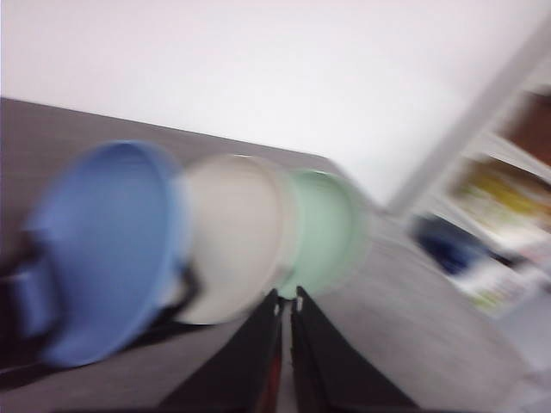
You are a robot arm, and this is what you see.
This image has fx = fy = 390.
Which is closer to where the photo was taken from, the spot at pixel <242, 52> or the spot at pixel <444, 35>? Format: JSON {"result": "spot at pixel <242, 52>"}
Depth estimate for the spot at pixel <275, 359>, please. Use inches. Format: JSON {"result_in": 4}
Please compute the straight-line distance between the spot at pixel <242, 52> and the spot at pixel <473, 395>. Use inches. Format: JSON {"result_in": 30}
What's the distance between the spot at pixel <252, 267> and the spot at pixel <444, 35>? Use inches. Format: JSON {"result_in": 39}
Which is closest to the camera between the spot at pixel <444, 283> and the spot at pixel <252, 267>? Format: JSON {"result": "spot at pixel <252, 267>"}
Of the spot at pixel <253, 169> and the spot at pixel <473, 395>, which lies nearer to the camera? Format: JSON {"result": "spot at pixel <253, 169>"}
